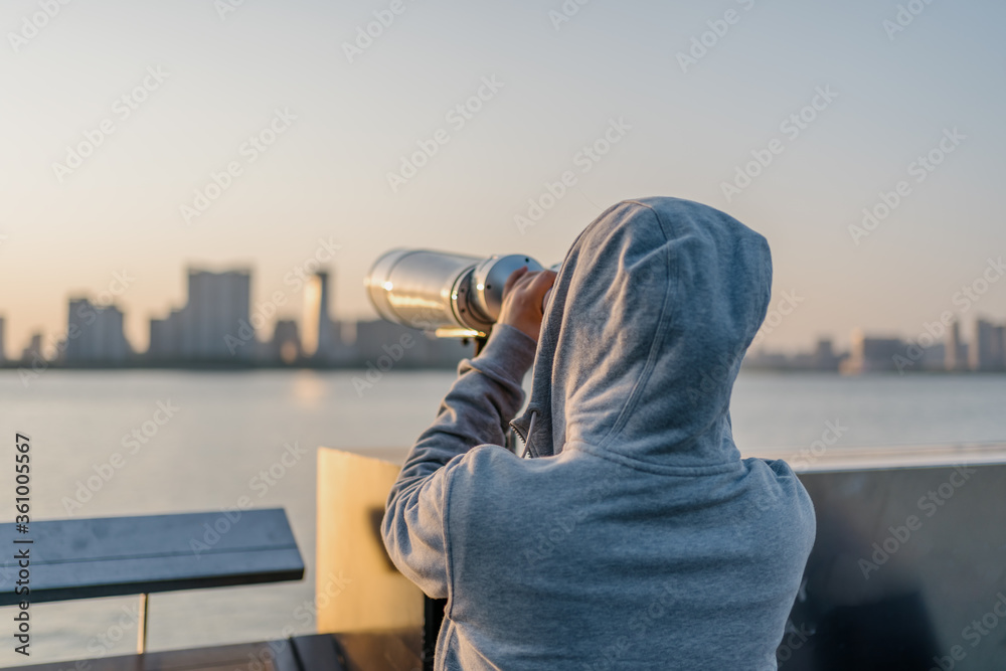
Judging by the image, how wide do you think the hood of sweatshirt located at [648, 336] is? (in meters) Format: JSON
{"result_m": 0.29}
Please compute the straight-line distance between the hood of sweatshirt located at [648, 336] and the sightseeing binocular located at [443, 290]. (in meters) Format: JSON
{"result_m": 0.59}
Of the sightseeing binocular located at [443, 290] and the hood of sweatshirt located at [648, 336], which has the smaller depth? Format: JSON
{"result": "hood of sweatshirt"}
